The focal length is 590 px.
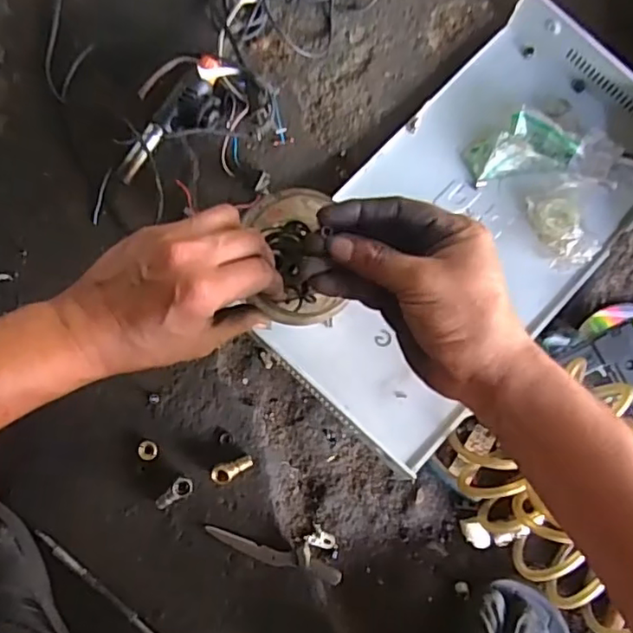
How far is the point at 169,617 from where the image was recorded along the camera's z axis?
0.562 meters

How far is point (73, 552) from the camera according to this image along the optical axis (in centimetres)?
57.8

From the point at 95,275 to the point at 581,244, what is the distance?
1.446ft

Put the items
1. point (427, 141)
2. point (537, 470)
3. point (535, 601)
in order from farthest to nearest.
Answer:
point (427, 141), point (535, 601), point (537, 470)

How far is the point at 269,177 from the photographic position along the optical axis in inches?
23.53

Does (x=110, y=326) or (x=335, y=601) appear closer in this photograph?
(x=110, y=326)

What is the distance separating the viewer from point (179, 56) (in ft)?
2.049

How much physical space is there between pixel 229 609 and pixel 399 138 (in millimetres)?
498

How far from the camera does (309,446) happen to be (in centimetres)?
58.6

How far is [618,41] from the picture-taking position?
0.626 meters

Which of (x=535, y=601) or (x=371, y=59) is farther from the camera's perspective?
(x=371, y=59)

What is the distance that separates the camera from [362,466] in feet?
1.917

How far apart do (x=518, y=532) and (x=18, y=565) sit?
48.1 centimetres

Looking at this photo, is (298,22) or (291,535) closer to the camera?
(291,535)

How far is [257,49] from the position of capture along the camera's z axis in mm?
631

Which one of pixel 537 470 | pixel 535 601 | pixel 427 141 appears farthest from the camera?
pixel 427 141

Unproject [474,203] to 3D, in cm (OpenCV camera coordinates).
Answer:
(15.9, -11.2, 60.0)

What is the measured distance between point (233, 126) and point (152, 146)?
0.276 feet

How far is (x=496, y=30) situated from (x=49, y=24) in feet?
1.571

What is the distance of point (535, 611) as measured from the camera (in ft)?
1.771

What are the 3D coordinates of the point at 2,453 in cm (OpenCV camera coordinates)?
(-32.7, 14.3, 59.8)

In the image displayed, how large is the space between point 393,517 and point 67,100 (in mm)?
552

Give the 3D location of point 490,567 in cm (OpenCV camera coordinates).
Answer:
(16.7, 24.3, 55.9)
